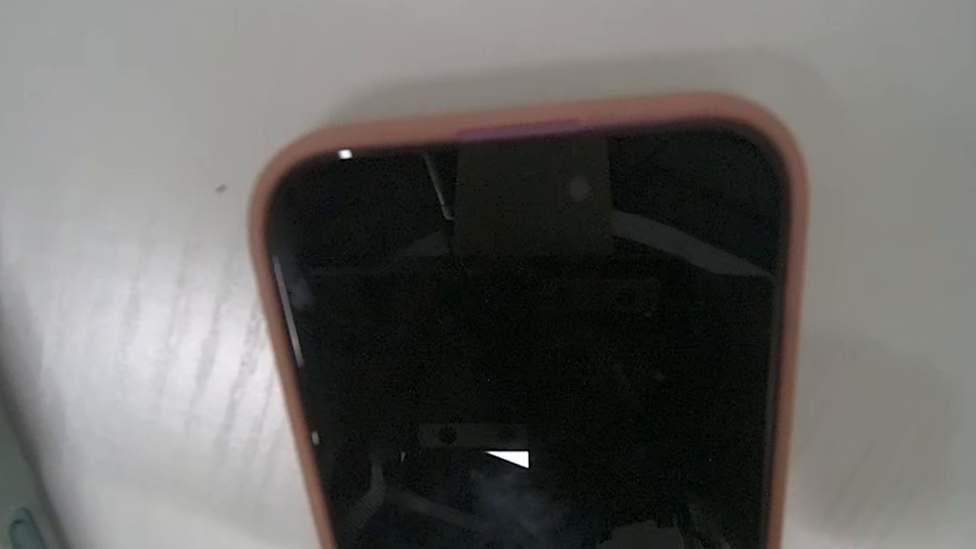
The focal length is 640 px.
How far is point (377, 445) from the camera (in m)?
0.099
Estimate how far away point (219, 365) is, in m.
0.102
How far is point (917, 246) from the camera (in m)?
0.098
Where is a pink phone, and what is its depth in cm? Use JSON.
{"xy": [532, 277], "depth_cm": 9.0}
